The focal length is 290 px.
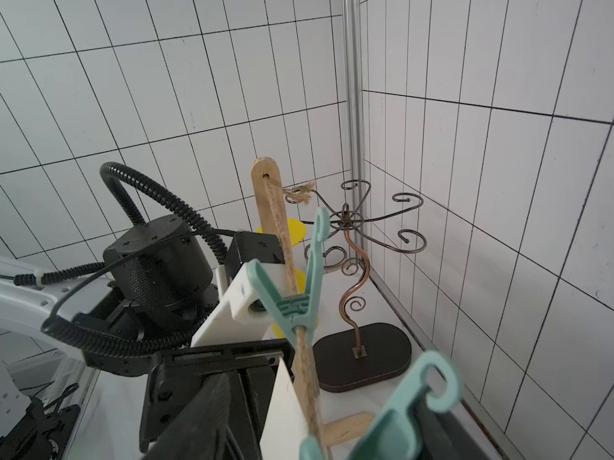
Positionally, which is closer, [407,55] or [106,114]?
[407,55]

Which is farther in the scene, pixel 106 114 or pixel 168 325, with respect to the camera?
pixel 106 114

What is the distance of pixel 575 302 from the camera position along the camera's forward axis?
1.018ft

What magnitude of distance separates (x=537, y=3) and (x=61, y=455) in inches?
36.54

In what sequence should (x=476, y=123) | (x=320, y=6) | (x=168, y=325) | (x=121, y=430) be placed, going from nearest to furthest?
(x=168, y=325), (x=476, y=123), (x=121, y=430), (x=320, y=6)

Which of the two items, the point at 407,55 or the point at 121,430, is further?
the point at 121,430

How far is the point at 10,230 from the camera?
613 mm

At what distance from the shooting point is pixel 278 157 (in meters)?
0.719

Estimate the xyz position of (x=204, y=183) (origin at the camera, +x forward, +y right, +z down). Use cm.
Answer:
(69.1, -24.4, -10.5)

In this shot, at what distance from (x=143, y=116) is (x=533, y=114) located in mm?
665

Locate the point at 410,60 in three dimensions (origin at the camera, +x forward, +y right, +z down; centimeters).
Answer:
(48.6, 18.0, -27.4)

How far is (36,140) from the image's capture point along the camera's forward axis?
0.564 meters

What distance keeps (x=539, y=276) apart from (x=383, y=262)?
1.523ft

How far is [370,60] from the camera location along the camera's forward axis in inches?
24.40

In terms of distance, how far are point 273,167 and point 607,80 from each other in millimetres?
300

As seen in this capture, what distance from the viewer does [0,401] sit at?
0.423 metres

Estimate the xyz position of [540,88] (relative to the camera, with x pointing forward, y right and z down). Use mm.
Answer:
(292, 247, -139)

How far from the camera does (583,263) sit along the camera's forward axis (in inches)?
11.50

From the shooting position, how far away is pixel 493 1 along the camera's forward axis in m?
0.320

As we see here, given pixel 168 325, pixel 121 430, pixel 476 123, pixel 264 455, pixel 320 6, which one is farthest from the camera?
pixel 320 6

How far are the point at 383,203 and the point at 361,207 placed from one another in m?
0.114

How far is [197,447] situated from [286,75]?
686mm

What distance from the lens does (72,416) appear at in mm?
587
